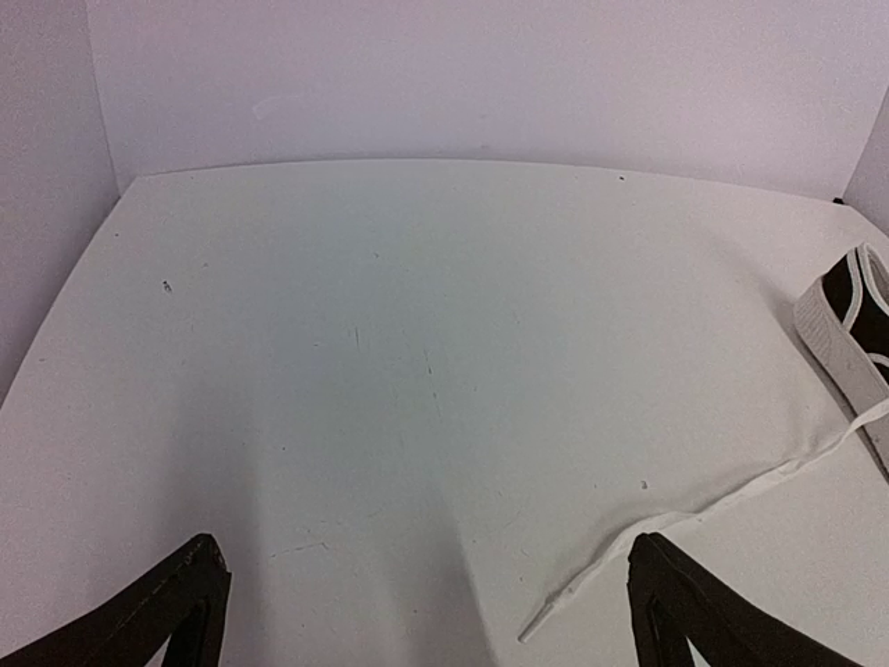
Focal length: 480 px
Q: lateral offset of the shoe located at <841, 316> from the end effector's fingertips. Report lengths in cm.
right: 30.0

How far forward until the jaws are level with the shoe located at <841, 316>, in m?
0.174

